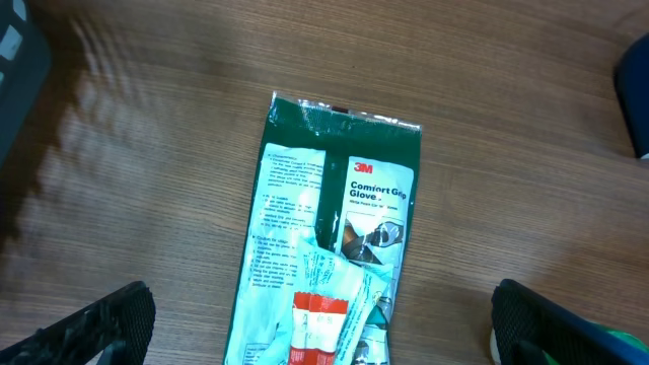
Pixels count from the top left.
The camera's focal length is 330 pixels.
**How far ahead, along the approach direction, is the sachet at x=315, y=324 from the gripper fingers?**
~6.9 cm

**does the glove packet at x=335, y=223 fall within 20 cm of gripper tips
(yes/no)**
yes

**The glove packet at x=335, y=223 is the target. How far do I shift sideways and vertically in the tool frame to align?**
right by 0.7 cm, then down by 7.4 cm

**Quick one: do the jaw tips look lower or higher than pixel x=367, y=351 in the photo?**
higher

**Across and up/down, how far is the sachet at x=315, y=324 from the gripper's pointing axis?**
left by 0.6 cm, then down by 9.2 cm

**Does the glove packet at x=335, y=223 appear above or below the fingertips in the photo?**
above

